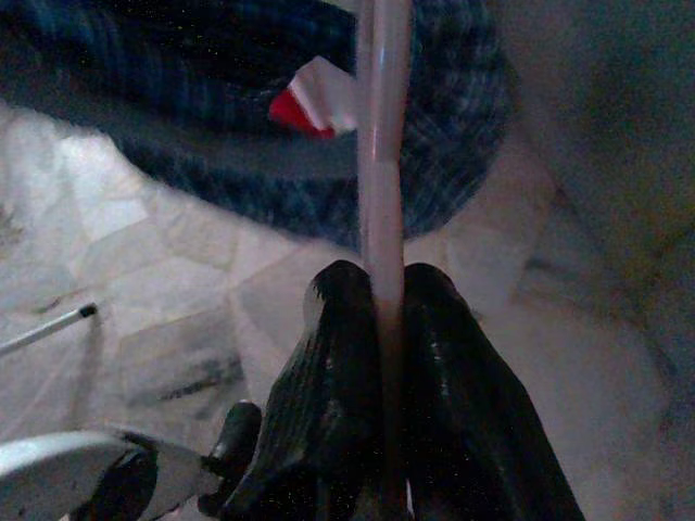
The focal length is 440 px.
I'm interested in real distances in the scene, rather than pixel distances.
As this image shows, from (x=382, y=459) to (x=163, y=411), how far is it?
2.895 ft

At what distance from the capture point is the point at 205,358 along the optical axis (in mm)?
845

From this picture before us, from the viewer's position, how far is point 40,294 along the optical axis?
40.23 inches

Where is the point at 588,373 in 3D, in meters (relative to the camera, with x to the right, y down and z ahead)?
(0.376, 0.186, 0.682)

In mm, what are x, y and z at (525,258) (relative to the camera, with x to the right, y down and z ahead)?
(313, 7, 771)

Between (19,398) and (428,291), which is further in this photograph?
(19,398)

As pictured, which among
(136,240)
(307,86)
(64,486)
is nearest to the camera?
(64,486)

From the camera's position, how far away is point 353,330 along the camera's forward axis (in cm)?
6.7

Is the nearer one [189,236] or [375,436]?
[375,436]

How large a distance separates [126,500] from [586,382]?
2.104ft

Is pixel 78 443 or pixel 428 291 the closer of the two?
pixel 428 291

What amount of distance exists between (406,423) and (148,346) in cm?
93.2

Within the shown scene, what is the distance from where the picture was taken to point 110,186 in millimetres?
1087

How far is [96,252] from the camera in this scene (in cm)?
102.3

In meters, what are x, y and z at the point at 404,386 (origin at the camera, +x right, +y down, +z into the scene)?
(0.009, 0.022, 0.072)

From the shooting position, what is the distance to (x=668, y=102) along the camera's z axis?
0.385 m

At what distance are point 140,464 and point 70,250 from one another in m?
0.770

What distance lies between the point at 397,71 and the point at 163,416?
89.5 centimetres

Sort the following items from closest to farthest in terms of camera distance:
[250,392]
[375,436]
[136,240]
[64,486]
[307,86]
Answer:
[375,436] < [64,486] < [307,86] < [250,392] < [136,240]

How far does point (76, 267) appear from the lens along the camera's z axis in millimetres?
1022

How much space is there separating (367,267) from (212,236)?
0.916 metres

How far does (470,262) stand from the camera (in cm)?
79.1

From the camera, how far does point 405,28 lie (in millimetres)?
77
